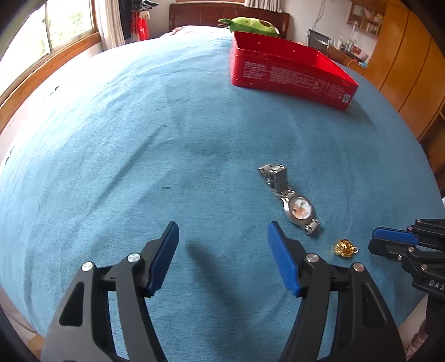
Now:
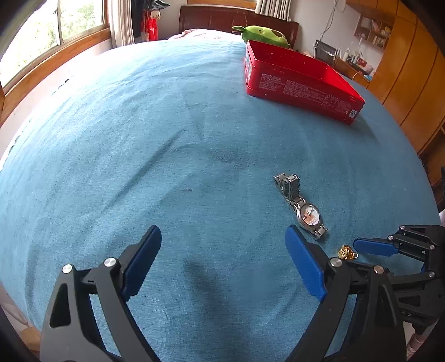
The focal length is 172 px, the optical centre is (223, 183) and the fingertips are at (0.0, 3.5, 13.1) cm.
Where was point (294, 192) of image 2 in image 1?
[281, 183]
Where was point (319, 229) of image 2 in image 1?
[311, 223]
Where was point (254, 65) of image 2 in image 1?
[237, 54]
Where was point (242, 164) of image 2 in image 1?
[225, 157]
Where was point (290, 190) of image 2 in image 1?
[276, 181]
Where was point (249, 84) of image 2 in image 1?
[233, 75]
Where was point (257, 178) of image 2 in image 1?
[241, 171]
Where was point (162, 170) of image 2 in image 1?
[142, 169]
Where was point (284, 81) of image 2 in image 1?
[269, 68]
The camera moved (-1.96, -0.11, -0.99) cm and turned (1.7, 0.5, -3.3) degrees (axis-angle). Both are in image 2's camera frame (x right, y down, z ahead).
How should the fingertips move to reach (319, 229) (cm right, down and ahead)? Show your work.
Same point in image 1: (311, 223)
Lens distortion: too large to triangulate
Depth ≈ 14.8 cm
Right of the camera ≈ 9.7 cm
Down from the camera ≈ 4.6 cm
Offset = (right, down, depth) - fingertips = (9.7, 4.6, 14.8) - (0.0, 3.5, 13.1) = (9.7, 1.1, 1.7) cm
Is that point where the fingertips would close? no
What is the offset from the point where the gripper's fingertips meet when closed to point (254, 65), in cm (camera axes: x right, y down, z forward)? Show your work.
Same point in image 1: (237, 54)
Lens distortion: too large to triangulate
Depth ≈ 22.4 cm
Right of the camera ≈ 5.0 cm
Down from the camera ≈ -18.9 cm
Offset = (right, down, depth) - fingertips = (5.0, -18.9, 22.4) - (0.0, 3.5, 13.1) = (5.0, -22.4, 9.3) cm
Is that point where the fingertips would close? no
